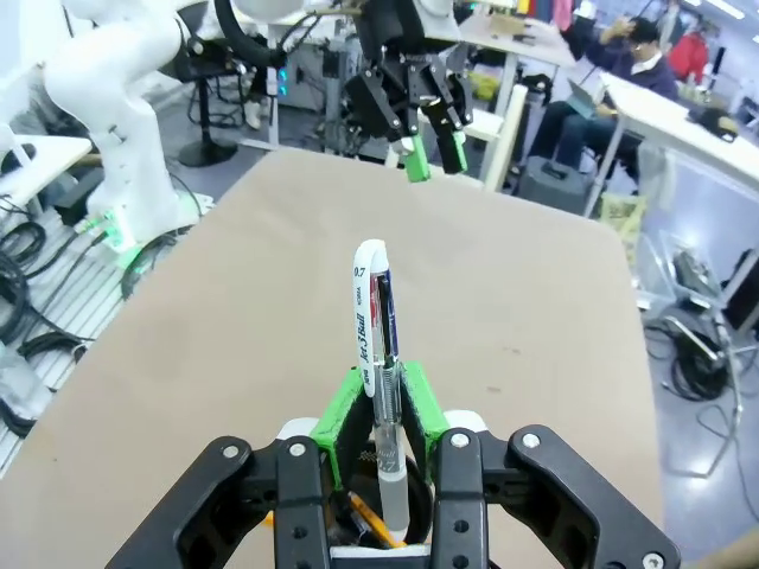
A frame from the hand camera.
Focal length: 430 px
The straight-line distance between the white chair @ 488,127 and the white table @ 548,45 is 114.3 centimetres.
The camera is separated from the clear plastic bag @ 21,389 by 40.5 centimetres.
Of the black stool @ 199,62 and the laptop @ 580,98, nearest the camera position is the black stool.
